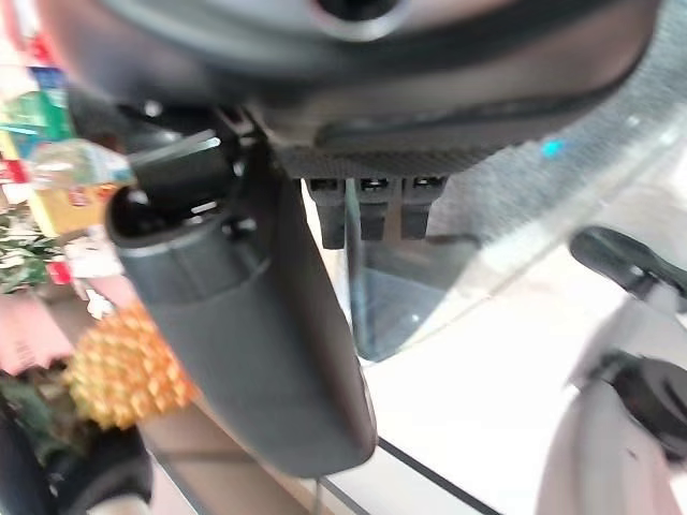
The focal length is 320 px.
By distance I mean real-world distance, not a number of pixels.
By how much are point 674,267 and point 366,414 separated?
1.991 feet

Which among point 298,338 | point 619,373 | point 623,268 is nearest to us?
point 298,338

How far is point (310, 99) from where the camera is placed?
0.042 meters

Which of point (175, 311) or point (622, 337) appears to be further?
point (622, 337)

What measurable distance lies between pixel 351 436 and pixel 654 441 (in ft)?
0.824

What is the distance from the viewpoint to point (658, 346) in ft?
0.953

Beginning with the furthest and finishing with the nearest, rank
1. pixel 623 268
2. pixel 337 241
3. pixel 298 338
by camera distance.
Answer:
pixel 623 268
pixel 337 241
pixel 298 338

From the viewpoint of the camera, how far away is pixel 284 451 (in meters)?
0.071

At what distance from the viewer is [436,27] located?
0.116 ft

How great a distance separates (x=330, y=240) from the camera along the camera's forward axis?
0.171 m

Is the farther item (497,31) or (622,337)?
(622,337)

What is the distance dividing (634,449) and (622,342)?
11.7 cm

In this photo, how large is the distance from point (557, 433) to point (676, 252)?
0.425 m

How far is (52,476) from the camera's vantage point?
0.183 metres

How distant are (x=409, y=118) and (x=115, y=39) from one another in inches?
1.42

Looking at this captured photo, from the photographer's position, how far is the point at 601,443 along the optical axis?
8.09 inches

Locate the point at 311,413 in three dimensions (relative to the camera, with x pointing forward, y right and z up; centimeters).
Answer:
(6.5, -0.6, -3.0)

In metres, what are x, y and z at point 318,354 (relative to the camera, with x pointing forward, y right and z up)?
(0.060, -0.004, -0.016)

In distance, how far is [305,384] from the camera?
0.198 ft

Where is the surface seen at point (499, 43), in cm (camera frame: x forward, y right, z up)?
(3.6, 1.8, 2.5)

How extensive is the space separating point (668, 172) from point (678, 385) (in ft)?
1.189

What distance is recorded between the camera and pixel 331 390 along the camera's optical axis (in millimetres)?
64

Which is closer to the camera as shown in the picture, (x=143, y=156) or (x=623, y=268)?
(x=143, y=156)
